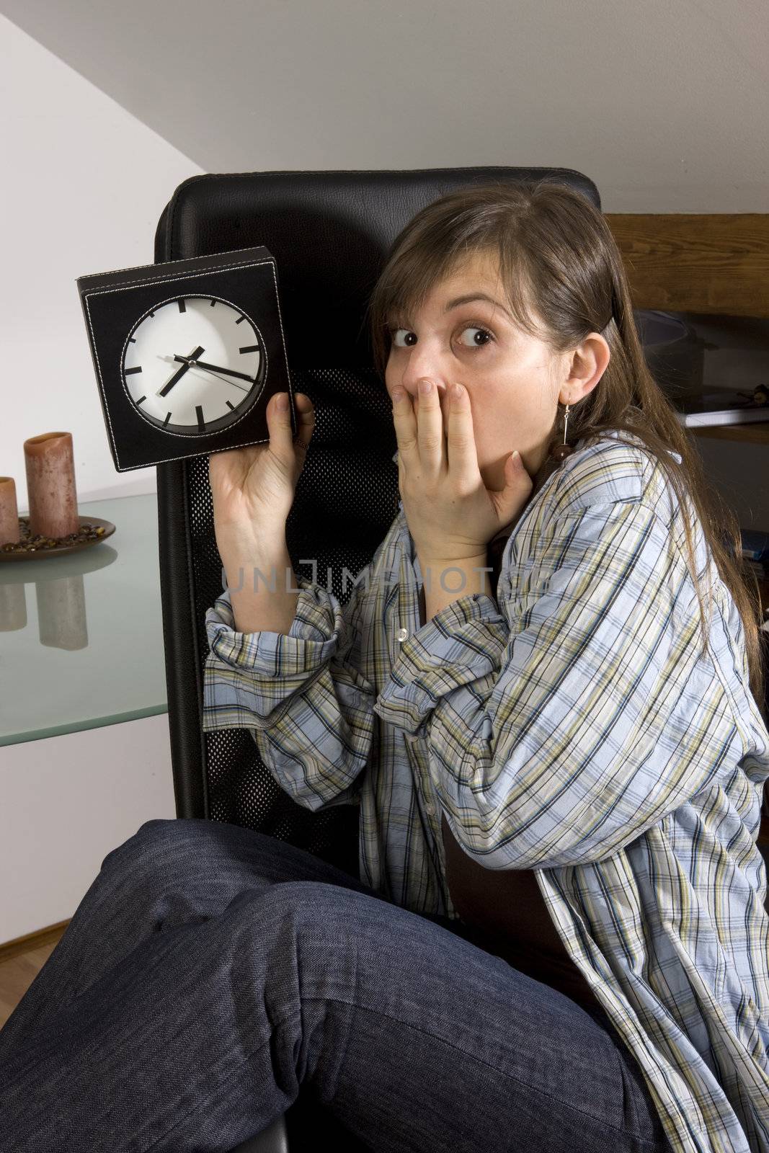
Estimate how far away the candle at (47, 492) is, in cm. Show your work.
Endpoints: (47, 433), (55, 539)
Actual size: about 15.1 cm
Size in the image = sqrt((55 - 47)^2 + (539 - 433)^2) = 106 px
Focal length: about 1140 px
Depth = focal length * actual size / size in the image = 1140 * 15.1 / 106 = 162.4 cm
